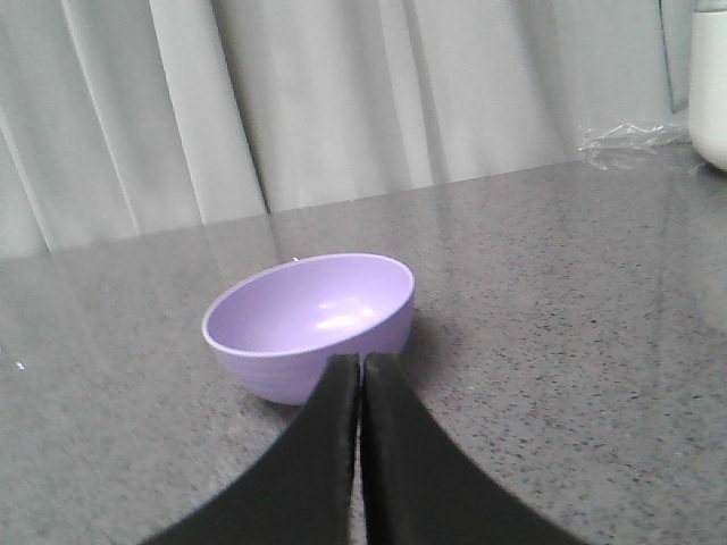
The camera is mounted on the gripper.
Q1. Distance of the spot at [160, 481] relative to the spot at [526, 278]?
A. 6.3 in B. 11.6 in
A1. B. 11.6 in

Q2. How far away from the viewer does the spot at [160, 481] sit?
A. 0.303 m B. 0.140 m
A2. A. 0.303 m

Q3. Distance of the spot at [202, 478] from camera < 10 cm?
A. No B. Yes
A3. A. No

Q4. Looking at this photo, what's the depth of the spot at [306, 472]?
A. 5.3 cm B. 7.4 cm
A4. B. 7.4 cm

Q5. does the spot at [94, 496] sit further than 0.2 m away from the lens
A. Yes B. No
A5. A. Yes

